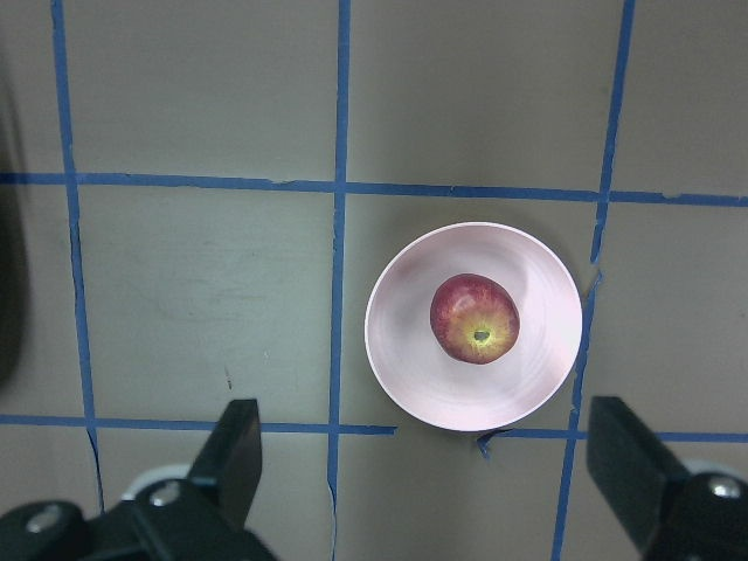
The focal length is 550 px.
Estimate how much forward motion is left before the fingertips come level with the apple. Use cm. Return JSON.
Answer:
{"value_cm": 27.5}
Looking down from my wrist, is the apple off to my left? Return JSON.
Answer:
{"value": false}
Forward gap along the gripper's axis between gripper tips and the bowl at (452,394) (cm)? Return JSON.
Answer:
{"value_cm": 34.1}
